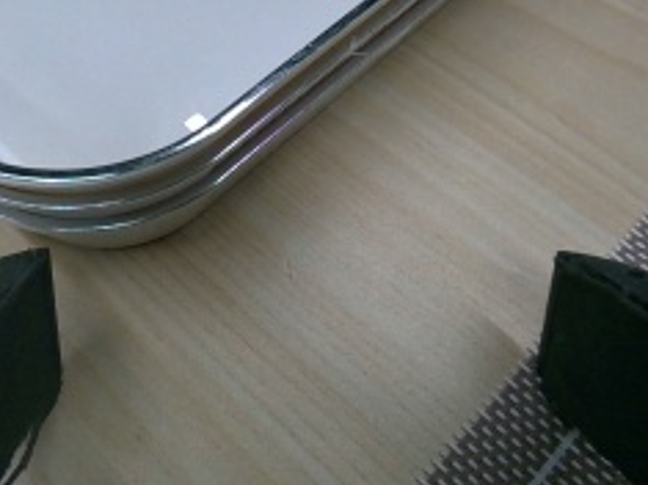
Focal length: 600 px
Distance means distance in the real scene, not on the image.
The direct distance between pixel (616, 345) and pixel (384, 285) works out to 4.2 cm.
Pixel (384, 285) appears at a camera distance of 11.3 cm.
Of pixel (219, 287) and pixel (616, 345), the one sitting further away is pixel (219, 287).
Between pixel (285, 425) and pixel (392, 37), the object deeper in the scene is pixel (392, 37).
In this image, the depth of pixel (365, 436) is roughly 9.9 cm.
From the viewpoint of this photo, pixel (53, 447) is 9.1 cm away.
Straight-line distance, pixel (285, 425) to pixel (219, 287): 2.7 cm.
